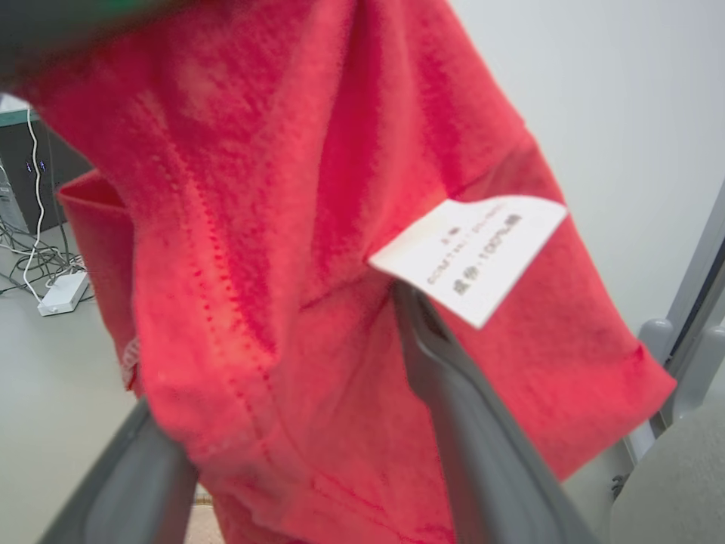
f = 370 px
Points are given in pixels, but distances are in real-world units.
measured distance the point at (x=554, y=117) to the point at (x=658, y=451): 420 mm
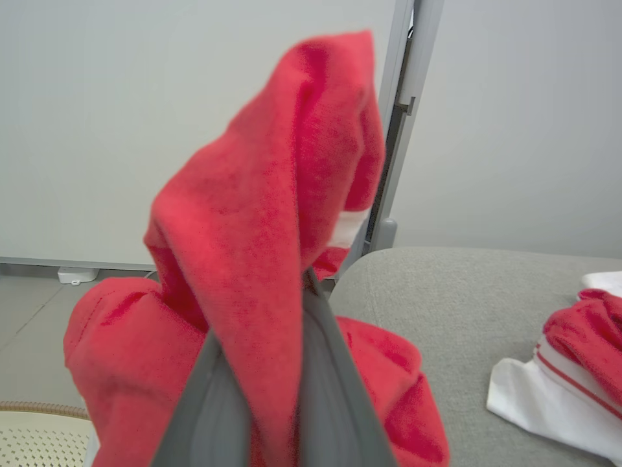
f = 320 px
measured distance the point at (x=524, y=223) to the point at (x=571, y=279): 434 mm
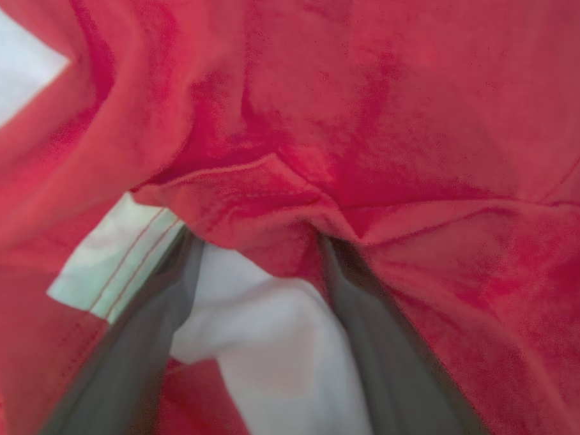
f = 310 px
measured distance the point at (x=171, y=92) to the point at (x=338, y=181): 55 mm
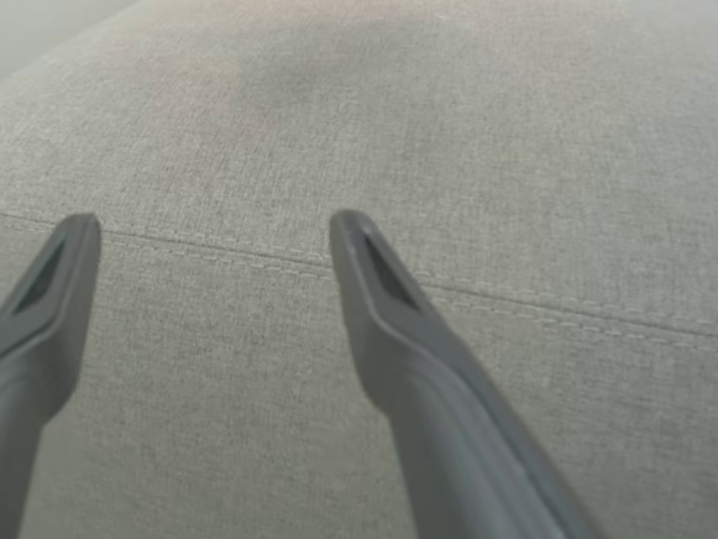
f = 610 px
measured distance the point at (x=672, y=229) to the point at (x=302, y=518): 183 mm
